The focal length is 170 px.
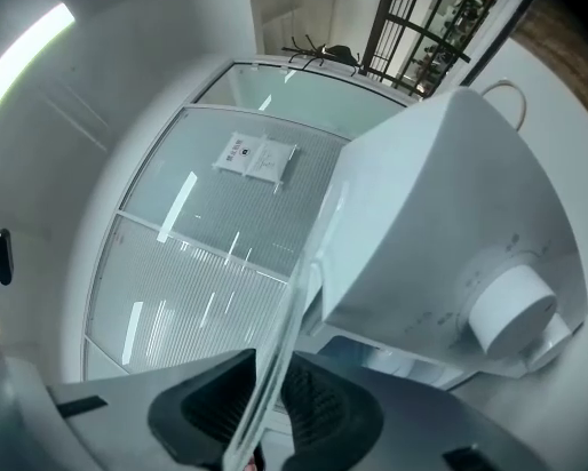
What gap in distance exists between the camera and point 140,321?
0.77 meters

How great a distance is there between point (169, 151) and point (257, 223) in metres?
0.94

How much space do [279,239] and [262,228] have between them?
0.390ft

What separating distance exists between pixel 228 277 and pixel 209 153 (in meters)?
0.86

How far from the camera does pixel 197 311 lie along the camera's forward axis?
0.82 meters

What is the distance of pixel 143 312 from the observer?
0.79 meters

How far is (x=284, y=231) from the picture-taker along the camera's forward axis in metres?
0.98

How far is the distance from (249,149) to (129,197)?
38.47 inches

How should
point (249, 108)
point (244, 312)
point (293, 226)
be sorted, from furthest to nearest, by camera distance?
point (249, 108)
point (293, 226)
point (244, 312)

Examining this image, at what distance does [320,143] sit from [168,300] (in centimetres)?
140.9

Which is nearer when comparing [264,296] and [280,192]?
[264,296]

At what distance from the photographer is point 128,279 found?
2.728 ft

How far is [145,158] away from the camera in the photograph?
106.0cm

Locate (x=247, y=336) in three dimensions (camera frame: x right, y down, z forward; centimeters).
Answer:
(-24.6, 54.8, 81.2)

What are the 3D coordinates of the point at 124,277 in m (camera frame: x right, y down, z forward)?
(-1.158, 0.242, 0.832)

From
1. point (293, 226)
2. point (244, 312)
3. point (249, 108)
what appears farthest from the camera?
point (249, 108)

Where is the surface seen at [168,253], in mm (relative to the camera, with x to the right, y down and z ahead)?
(-768, 87, 899)

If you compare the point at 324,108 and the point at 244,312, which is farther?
the point at 324,108

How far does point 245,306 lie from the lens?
855mm

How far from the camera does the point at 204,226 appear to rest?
0.96 meters

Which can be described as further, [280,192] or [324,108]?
[324,108]

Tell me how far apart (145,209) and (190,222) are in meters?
0.41

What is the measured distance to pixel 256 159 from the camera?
1.08 m
